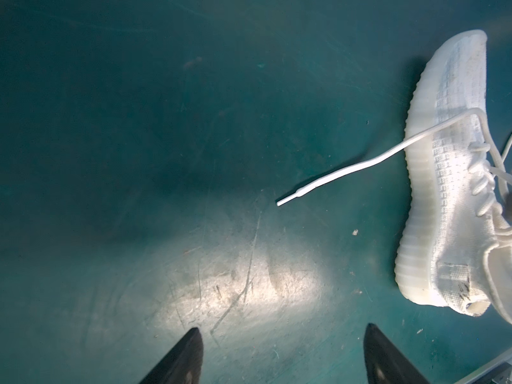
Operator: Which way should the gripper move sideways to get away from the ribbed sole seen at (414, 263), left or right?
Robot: left
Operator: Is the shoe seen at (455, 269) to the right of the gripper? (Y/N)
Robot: Y
